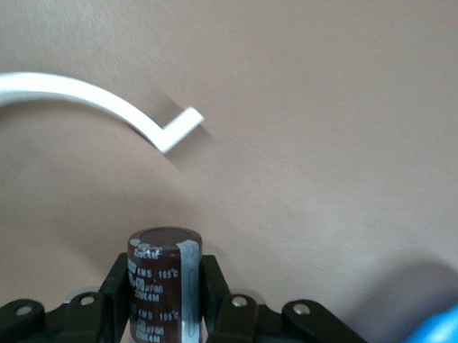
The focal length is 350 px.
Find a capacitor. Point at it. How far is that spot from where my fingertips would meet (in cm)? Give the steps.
Where the fingertips would meet: at (167, 286), depth ≈ 16.4 cm
Capacitor: at (165, 256), depth ≈ 12.9 cm
Forward = object depth - fingertip depth = 12.9 - 16.4 = -3.5 cm
Right of the fingertips ≈ 0.1 cm
Down from the fingertips ≈ -2.5 cm
Total distance = √(forward² + right² + down²) = √((-3.5)² + 0.1² + (-2.5)²) = 4.3 cm
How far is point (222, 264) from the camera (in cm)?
18.9
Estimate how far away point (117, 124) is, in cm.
18.2
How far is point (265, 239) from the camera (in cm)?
19.0
